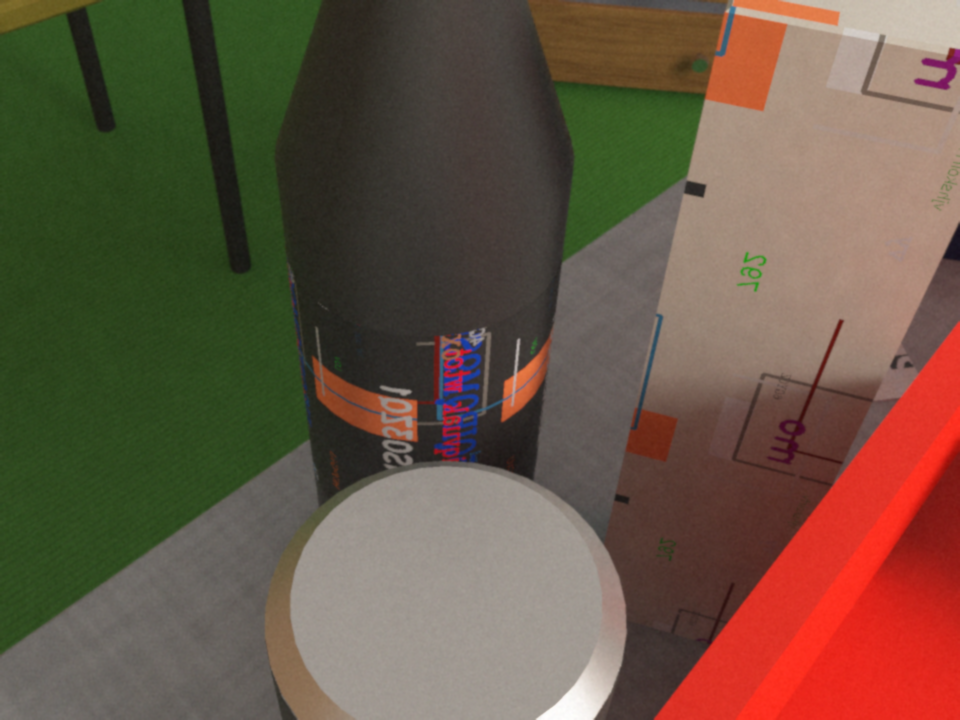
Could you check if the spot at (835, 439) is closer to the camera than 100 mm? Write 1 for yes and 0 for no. 0
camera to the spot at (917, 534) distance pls 325 mm
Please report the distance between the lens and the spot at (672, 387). 232 mm
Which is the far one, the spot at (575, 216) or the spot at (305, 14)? The spot at (305, 14)
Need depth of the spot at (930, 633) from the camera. 303 mm
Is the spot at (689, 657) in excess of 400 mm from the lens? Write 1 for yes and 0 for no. 0
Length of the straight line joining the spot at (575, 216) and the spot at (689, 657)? 1283 mm
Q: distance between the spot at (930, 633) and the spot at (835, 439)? 108 mm
